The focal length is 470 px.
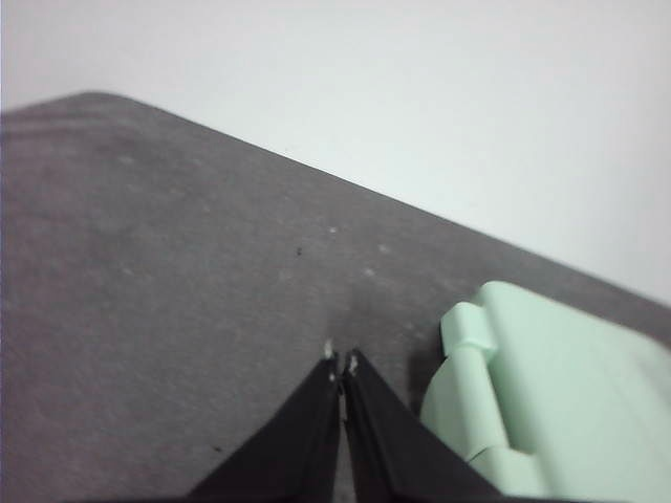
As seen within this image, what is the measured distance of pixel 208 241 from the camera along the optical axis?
0.427 metres

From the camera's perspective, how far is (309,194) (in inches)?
24.19

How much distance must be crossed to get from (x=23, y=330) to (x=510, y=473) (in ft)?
0.882

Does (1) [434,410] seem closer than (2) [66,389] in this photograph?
No

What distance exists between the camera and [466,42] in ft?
2.070

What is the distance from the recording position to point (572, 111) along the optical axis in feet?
2.168

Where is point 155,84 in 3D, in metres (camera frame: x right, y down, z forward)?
(-0.265, -0.237, 0.676)

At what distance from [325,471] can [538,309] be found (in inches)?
11.18

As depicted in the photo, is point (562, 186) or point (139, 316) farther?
point (562, 186)

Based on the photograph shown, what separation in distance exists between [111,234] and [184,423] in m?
0.192

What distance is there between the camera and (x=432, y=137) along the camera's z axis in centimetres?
68.7

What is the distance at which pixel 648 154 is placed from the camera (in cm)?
68.0

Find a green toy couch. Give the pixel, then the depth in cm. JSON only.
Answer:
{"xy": [556, 403], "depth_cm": 24.6}

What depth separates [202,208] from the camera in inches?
18.87

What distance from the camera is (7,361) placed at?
25.4 centimetres

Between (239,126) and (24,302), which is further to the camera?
(239,126)

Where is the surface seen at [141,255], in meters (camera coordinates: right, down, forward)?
(-0.159, 0.002, 0.375)

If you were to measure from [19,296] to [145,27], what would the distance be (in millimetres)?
484
